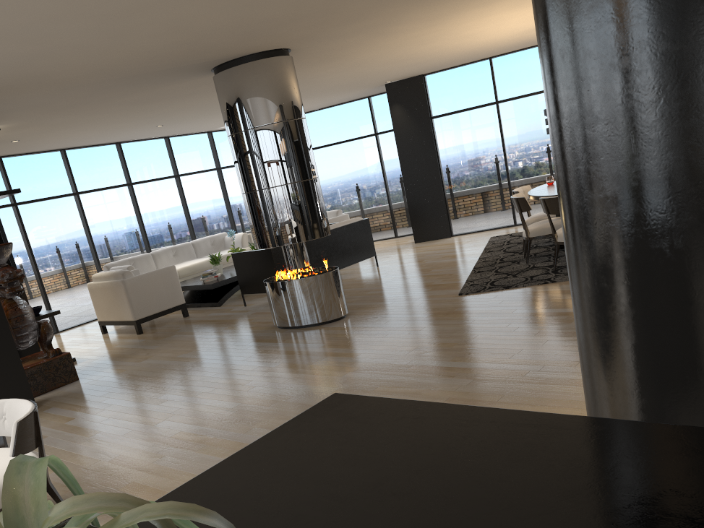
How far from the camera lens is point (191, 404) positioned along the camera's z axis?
4922mm

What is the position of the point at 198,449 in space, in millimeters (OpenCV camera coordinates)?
(-979, 1180, 3977)

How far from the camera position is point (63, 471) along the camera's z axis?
67 cm

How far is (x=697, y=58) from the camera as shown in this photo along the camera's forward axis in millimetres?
1642

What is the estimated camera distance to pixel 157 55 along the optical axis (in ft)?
18.1

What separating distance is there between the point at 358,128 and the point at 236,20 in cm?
777

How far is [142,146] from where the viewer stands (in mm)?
11392

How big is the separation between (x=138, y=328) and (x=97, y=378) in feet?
6.36

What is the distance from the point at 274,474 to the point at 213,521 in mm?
440

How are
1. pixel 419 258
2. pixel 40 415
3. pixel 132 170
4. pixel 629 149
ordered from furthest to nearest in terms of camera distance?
pixel 132 170
pixel 419 258
pixel 40 415
pixel 629 149

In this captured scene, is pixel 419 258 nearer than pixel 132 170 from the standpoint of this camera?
Yes

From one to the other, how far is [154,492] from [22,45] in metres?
3.08

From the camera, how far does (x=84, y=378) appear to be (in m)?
6.57

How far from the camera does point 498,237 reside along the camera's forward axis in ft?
32.6

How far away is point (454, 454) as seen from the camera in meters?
0.92

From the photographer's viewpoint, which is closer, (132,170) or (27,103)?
(27,103)

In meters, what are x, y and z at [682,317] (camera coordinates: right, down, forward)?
(0.92, 0.15, 1.76)

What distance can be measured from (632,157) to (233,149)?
17.6ft

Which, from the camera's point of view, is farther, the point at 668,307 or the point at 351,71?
the point at 351,71

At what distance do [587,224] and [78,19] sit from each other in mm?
3572

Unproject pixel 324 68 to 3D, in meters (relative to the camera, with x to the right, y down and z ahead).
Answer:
(-0.33, -2.39, 8.10)

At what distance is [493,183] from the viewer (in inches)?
429

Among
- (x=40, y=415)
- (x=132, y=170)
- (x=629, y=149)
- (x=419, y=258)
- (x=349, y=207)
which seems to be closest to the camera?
(x=629, y=149)
